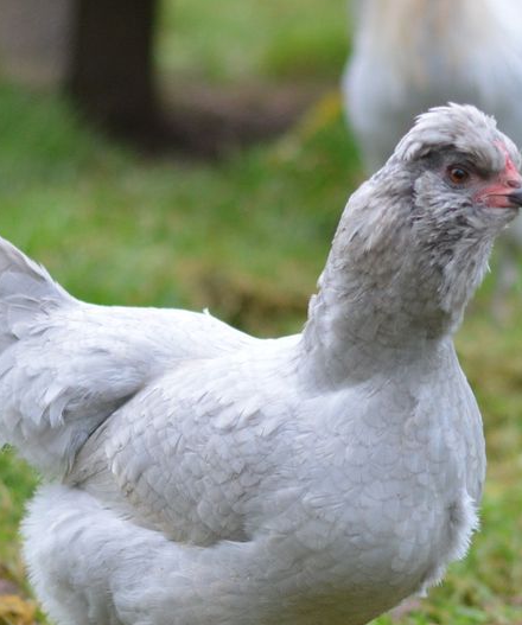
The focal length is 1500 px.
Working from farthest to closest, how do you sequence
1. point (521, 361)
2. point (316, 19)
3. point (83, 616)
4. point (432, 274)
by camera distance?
point (316, 19) → point (521, 361) → point (83, 616) → point (432, 274)

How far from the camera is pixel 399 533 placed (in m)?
2.37

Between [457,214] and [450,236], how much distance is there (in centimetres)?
4

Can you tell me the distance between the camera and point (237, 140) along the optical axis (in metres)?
7.72

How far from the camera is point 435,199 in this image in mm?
2331

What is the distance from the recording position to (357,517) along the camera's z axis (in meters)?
2.35

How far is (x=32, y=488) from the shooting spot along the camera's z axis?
3.98 m

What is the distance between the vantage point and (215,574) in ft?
8.17

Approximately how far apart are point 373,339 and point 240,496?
34cm

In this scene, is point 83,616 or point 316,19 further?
point 316,19

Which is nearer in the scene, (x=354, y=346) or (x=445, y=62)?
(x=354, y=346)

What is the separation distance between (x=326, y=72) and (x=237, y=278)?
4.08 meters

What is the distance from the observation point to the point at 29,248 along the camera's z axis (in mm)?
5381

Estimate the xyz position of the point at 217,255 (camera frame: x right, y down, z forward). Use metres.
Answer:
(-0.17, -0.22, 5.74)

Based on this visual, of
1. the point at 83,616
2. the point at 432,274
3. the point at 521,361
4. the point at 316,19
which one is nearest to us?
the point at 432,274

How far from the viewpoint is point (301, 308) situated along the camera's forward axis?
5299 millimetres

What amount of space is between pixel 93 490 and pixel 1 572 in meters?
0.85

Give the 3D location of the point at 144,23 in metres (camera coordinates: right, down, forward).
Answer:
(-0.60, -1.49, 7.68)

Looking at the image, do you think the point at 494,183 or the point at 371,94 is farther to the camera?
the point at 371,94

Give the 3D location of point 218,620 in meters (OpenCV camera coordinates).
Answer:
(-0.07, 0.52, 2.51)

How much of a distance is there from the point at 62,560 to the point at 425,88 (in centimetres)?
316

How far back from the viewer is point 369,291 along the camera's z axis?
240 cm

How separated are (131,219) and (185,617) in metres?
3.64
